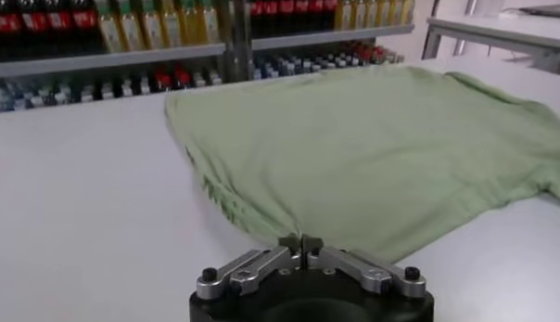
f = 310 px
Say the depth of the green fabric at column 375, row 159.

Approximately 37.7cm.

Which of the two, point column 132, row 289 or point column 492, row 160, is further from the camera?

Looks like point column 492, row 160.

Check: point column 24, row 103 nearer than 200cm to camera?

Yes

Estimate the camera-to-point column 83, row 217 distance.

I'd say 30.7cm.

